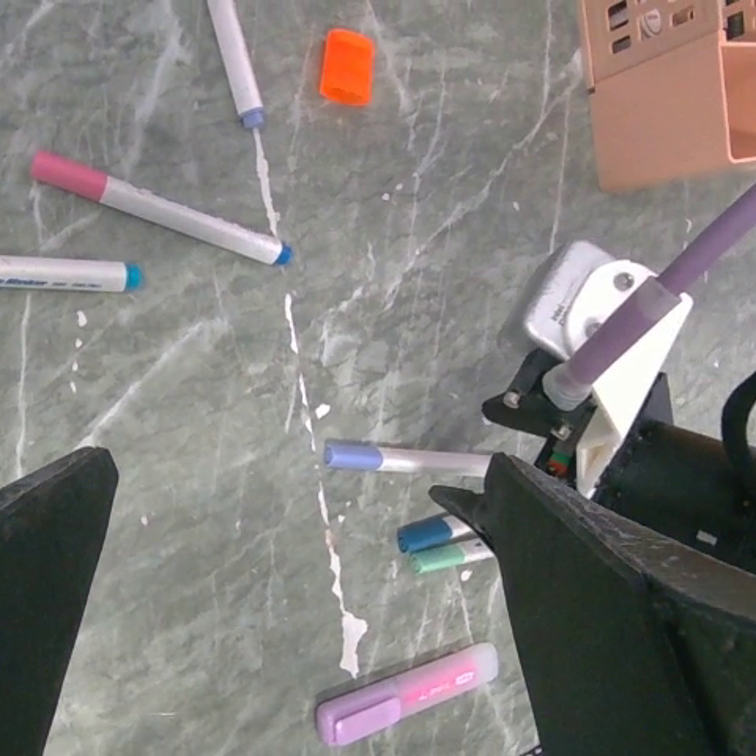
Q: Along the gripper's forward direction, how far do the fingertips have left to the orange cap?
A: 26.8 centimetres forward.
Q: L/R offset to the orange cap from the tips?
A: Something like 1.5 centimetres to the right.
